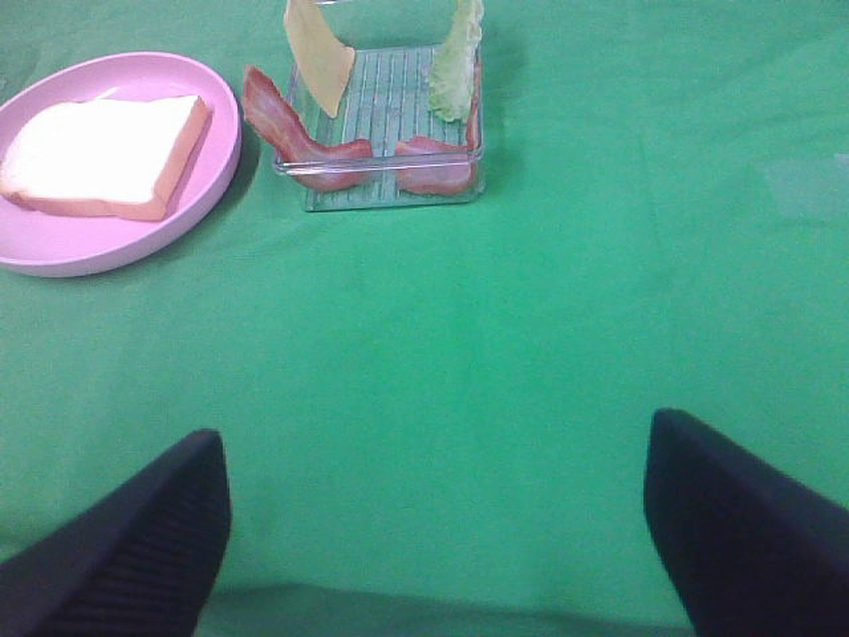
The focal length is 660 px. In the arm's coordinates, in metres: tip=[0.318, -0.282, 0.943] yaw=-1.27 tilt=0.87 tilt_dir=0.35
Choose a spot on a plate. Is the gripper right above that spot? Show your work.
Plate: pixel (43, 244)
Going straight down, the gripper lands at: (437, 587)
Gap right in the image ≈ -0.260 m
Gap up in the image ≈ 0.216 m
Image right, in the arm's axes = (cos(yaw), sin(yaw)) = (cos(-1.27), sin(-1.27)) = (0.296, -0.955)
Image up, in the arm's axes = (-sin(yaw), cos(yaw)) = (0.955, 0.296)
Move = gap right · image right + gap up · image up = -0.260 · (0.296, -0.955) + 0.216 · (0.955, 0.296) = (0.129, 0.312) m
New position = tip + move = (0.318, -0.282) + (0.129, 0.312) = (0.447, 0.030) m
Distance to move = √(0.129² + 0.312²) = 0.338 m
Lined up (within 0.02 m)? 0.338 ≥ 0.02, so no
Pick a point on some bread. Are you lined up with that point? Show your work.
Bread: pixel (98, 158)
Going straight down, the gripper lands at: (437, 587)
Gap right in the image ≈ -0.226 m
Gap up in the image ≈ 0.271 m
Image right, in the arm's axes = (cos(yaw), sin(yaw)) = (cos(-1.27), sin(-1.27)) = (0.296, -0.955)
Image up, in the arm's axes = (-sin(yaw), cos(yaw)) = (0.955, 0.296)
Move = gap right · image right + gap up · image up = -0.226 · (0.296, -0.955) + 0.271 · (0.955, 0.296) = (0.192, 0.296) m
New position = tip + move = (0.318, -0.282) + (0.192, 0.296) = (0.510, 0.014) m
Distance to move = √(0.192² + 0.296²) = 0.353 m
Lined up (within 0.02 m)? 0.353 ≥ 0.02, so no
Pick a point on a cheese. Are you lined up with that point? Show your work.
Cheese: pixel (323, 59)
Going straight down, the gripper lands at: (437, 587)
Gap right in the image ≈ -0.079 m
Gap up in the image ≈ 0.362 m
Image right, in the arm's axes = (cos(yaw), sin(yaw)) = (cos(-1.27), sin(-1.27)) = (0.296, -0.955)
Image up, in the arm's axes = (-sin(yaw), cos(yaw)) = (0.955, 0.296)
Move = gap right · image right + gap up · image up = -0.079 · (0.296, -0.955) + 0.362 · (0.955, 0.296) = (0.322, 0.183) m
New position = tip + move = (0.318, -0.282) + (0.322, 0.183) = (0.640, -0.099) m
Distance to move = √(0.322² + 0.183²) = 0.370 m
Lined up (within 0.02 m)? 0.370 ≥ 0.02, so no
